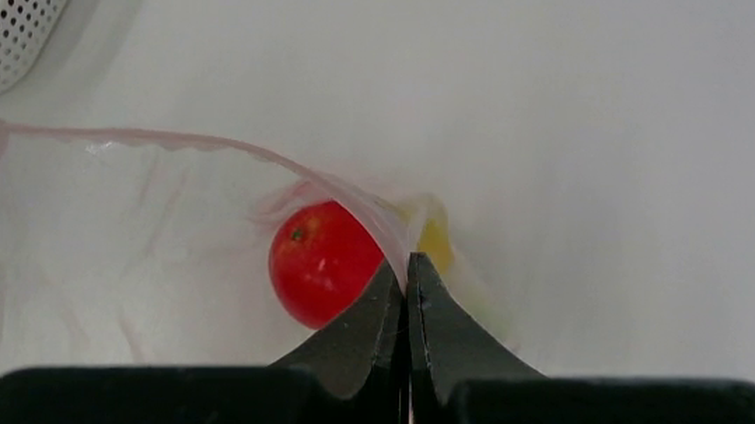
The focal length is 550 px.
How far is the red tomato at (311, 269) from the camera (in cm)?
32.3
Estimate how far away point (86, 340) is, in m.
0.417
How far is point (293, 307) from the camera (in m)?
0.319
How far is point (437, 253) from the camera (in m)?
0.413
